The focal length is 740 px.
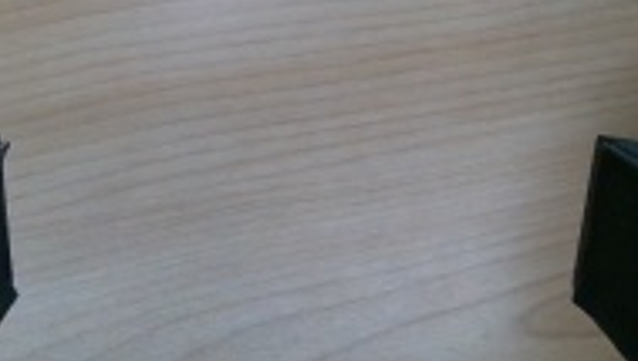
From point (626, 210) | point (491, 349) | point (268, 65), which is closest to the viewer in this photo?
point (626, 210)

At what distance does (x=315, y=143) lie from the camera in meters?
0.185

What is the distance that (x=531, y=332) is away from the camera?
170mm

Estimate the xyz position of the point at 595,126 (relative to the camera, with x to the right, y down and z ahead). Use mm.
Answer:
(73, -15, 205)

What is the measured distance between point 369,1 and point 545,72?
2.08 inches

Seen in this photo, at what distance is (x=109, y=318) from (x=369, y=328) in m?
0.055

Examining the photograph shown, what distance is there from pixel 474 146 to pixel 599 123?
0.124ft

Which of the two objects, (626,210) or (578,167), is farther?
(578,167)

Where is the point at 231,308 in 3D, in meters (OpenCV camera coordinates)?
(-0.019, 0.027, 0.158)

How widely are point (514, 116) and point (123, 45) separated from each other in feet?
0.347

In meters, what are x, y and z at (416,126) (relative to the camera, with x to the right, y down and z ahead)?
(0.025, -0.014, 0.193)

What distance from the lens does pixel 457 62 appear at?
0.682ft

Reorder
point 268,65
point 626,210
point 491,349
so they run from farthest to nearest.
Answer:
point 268,65 → point 491,349 → point 626,210

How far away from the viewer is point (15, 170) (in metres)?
0.164

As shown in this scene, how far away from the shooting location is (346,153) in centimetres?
18.5

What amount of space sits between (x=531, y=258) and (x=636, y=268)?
8.8cm

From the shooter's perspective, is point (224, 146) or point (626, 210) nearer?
point (626, 210)

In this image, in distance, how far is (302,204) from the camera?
175mm

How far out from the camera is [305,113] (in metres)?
0.189

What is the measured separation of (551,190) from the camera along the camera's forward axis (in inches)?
7.53

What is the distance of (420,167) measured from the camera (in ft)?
0.613

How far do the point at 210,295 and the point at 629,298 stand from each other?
89 mm

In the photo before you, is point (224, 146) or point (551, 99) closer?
point (224, 146)
